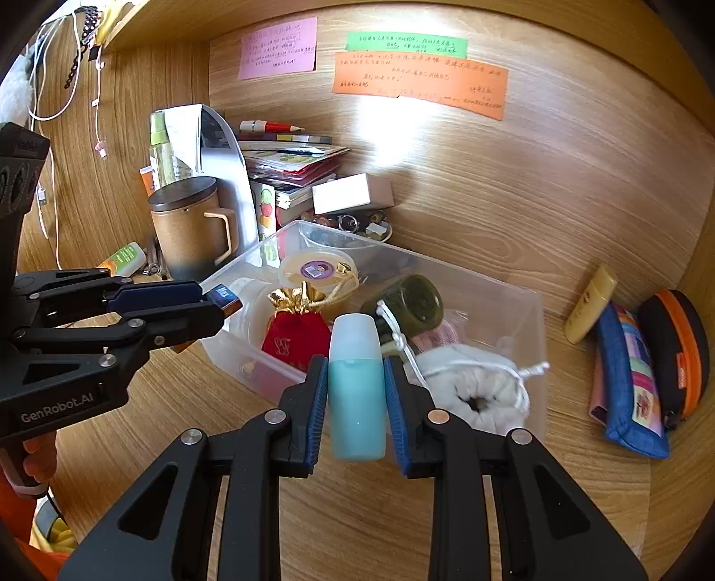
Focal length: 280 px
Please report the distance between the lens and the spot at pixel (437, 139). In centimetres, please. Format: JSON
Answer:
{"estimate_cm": 26.7}
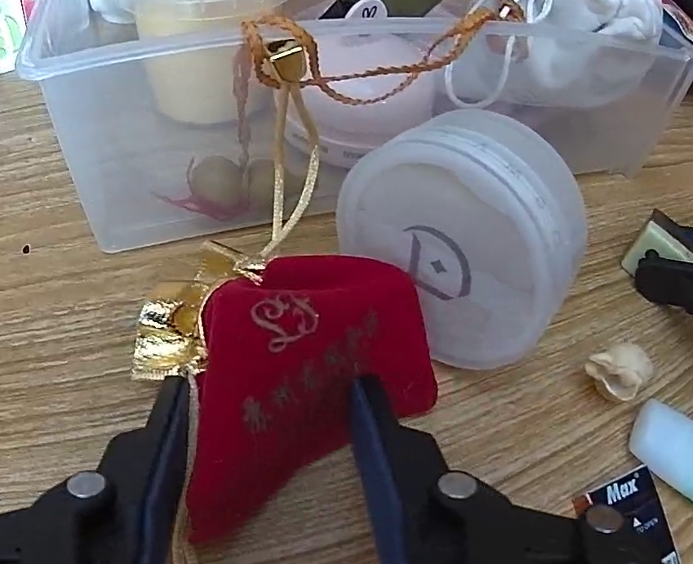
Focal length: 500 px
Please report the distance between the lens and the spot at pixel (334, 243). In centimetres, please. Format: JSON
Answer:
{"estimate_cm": 16.6}
